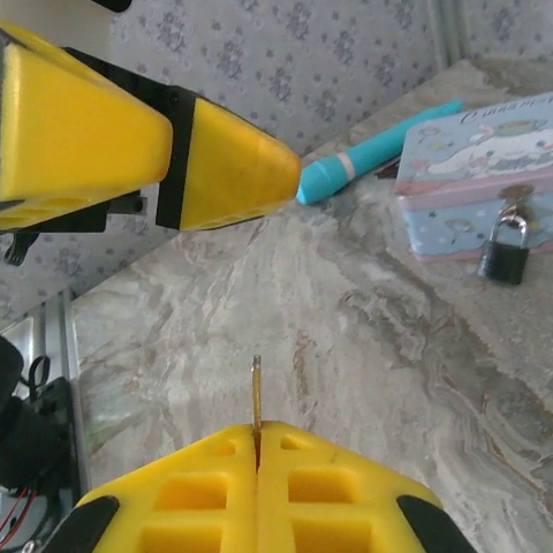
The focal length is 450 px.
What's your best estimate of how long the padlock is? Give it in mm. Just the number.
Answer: 56
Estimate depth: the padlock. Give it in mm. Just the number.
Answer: 344
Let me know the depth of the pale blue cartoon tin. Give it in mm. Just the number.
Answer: 334
